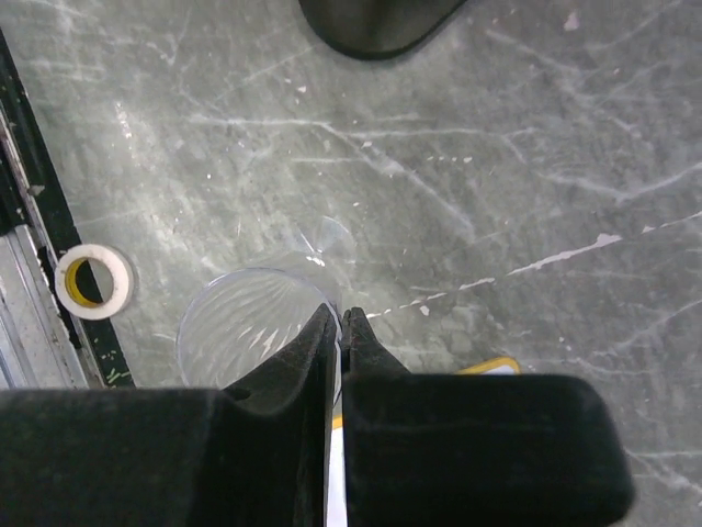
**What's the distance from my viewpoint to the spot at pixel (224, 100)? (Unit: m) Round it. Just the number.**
0.34

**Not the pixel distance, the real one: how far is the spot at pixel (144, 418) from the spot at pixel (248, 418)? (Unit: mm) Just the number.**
8

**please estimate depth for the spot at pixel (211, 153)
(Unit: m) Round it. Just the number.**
0.35

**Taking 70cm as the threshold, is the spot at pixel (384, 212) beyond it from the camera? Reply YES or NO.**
NO

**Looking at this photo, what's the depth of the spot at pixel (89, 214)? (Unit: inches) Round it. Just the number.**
14

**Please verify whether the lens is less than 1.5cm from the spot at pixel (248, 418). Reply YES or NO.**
NO

